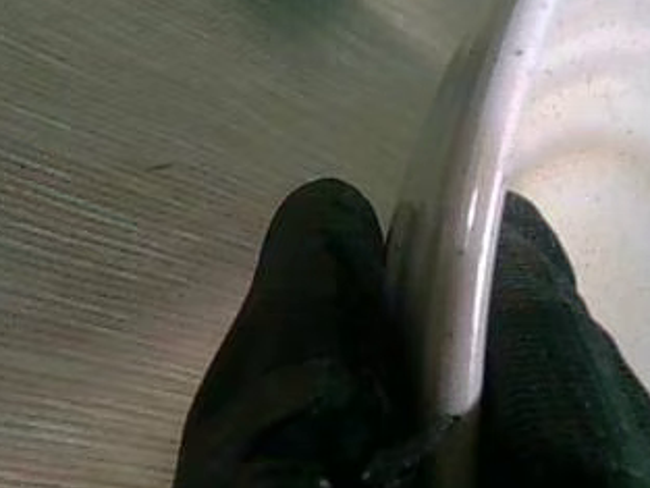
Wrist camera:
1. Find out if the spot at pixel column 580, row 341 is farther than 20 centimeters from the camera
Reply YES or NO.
NO
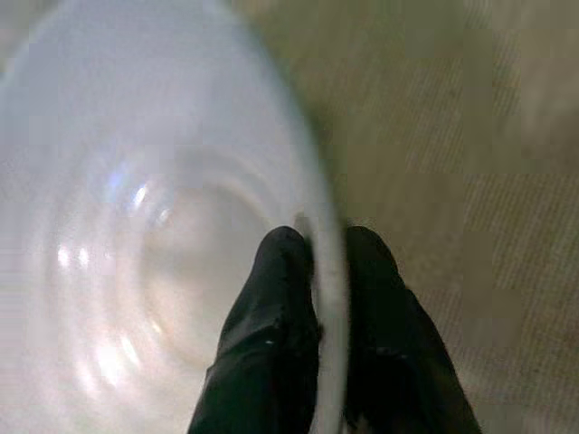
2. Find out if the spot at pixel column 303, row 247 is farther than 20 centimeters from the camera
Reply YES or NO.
NO
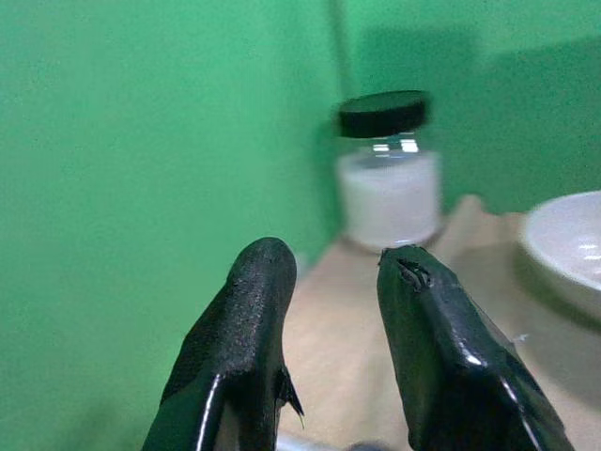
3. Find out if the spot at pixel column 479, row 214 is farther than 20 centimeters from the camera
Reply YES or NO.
YES
